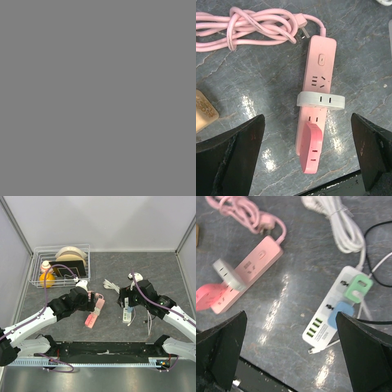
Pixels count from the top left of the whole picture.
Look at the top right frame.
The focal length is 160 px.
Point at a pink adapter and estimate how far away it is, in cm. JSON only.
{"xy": [311, 149], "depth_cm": 21.0}
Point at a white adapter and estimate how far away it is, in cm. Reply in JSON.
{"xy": [321, 100], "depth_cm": 20.9}
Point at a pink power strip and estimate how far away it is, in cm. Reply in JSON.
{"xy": [319, 69], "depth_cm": 26.3}
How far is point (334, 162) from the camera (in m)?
0.311
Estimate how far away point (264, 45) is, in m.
0.270
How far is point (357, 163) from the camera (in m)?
0.321
